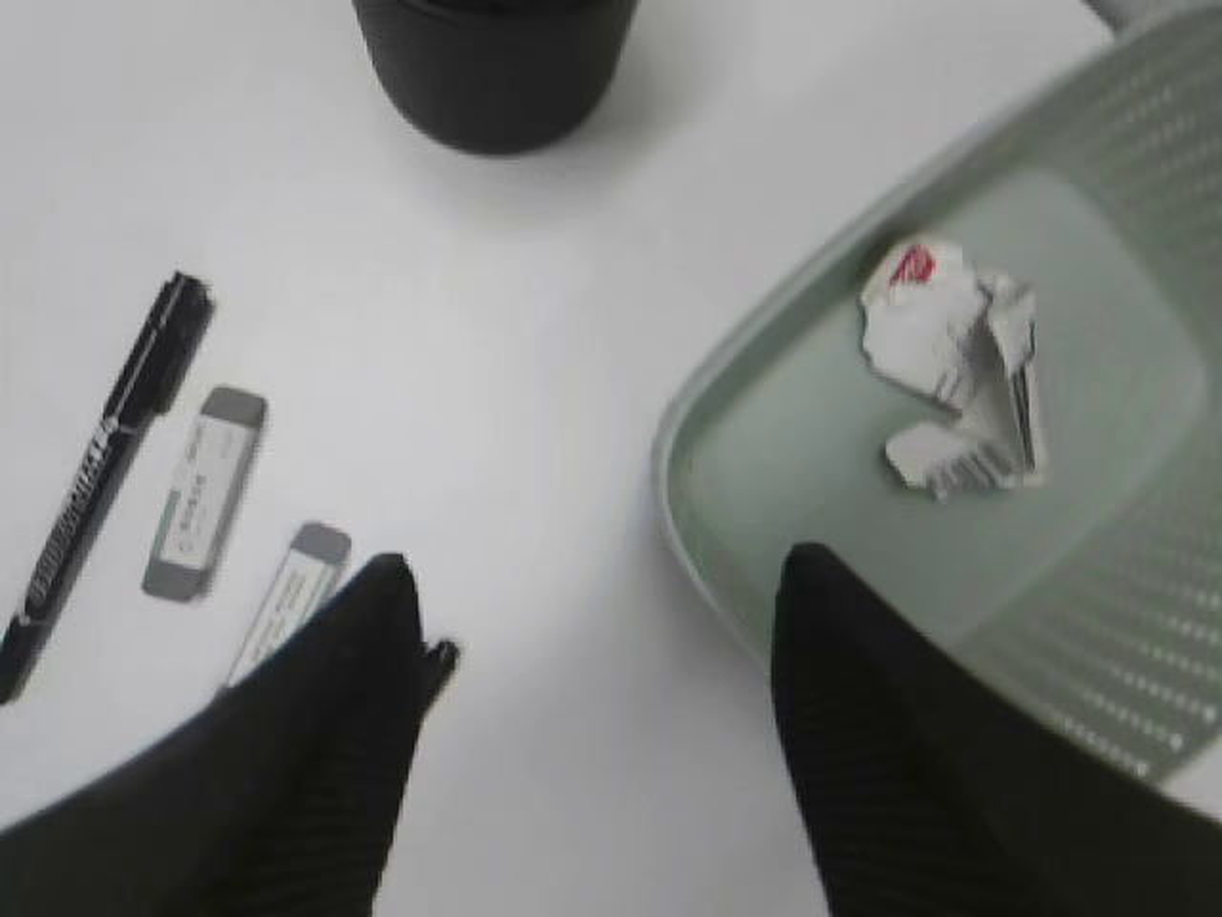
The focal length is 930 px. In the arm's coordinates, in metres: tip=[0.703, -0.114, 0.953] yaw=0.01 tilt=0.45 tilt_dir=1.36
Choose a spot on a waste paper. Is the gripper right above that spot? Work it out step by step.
Waste paper: pixel (953, 369)
Going straight down, the gripper lands at: (535, 509)
Offset right in the image: about 0.134 m
Offset up in the image: about 0.045 m
Image right, in the arm's axes = (cos(yaw), sin(yaw)) = (cos(0.01), sin(0.01)) = (1.000, 0.010)
Image up, in the arm's axes = (-sin(yaw), cos(yaw)) = (-0.010, 1.000)
Move = offset right * image right + offset up * image up = 0.134 * (1.000, 0.010) + 0.045 * (-0.010, 1.000) = (0.134, 0.046) m
Goal = tip + move = (0.703, -0.114) + (0.134, 0.046) = (0.837, -0.068) m
Distance to move = sqrt(0.134^2 + 0.046^2) = 0.142 m
Lined up (within 0.02 m)? 0.142 >= 0.02, so no
